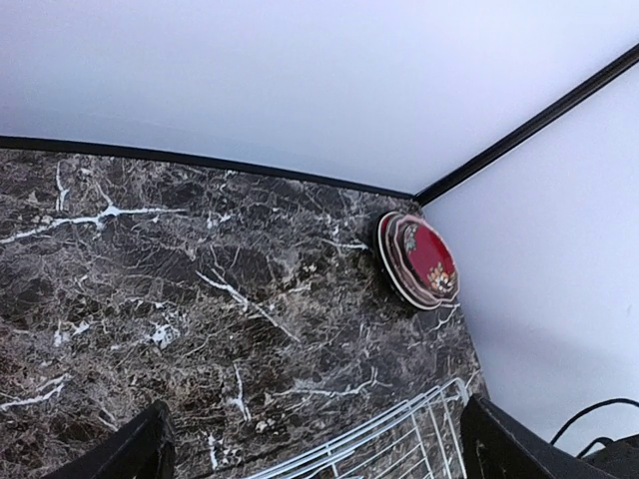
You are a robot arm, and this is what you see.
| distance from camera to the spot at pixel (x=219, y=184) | 49.6 cm |
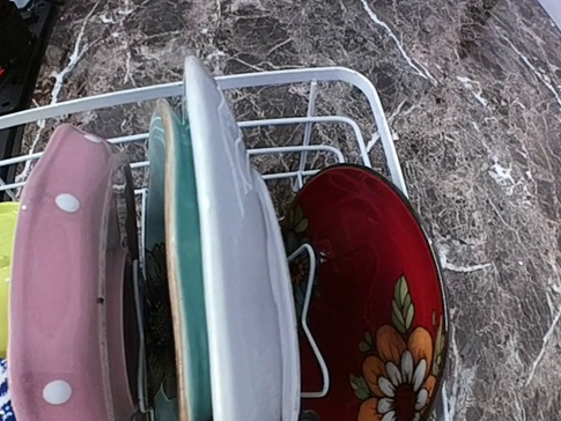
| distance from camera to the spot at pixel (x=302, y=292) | 23.3 cm |
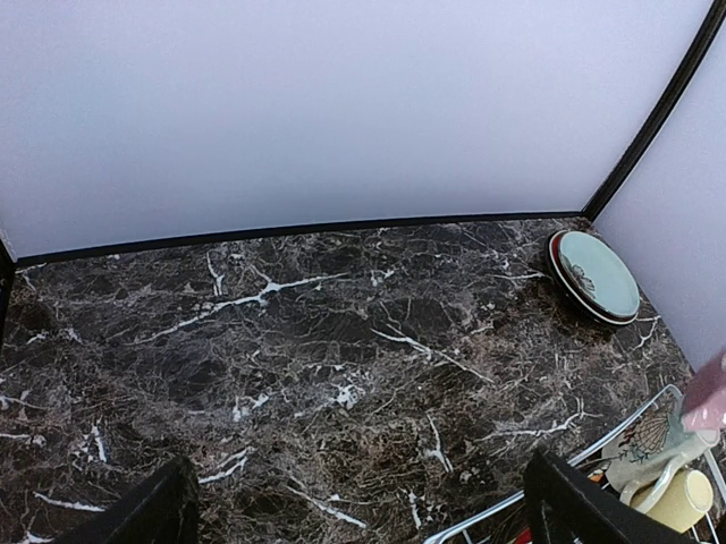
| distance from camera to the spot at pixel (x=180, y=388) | 36.3 cm |
